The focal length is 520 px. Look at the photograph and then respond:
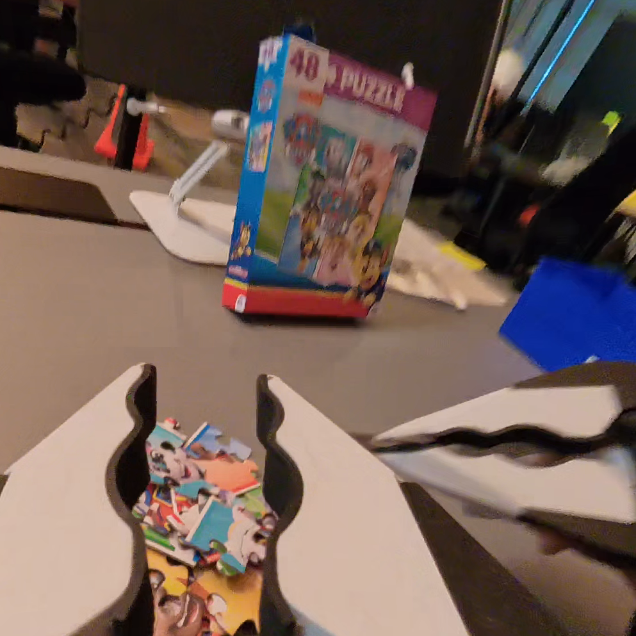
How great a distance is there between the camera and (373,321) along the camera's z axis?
0.624 m

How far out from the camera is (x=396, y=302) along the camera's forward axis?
2.323 feet

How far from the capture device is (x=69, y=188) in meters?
0.587

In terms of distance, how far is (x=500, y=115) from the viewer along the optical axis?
209.48 inches

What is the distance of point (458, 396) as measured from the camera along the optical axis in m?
0.554

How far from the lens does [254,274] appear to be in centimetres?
47.9

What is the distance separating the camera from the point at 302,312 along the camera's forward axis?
1.727 ft

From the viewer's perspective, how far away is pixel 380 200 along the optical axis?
0.557 meters

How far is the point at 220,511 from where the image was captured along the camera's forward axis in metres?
0.259
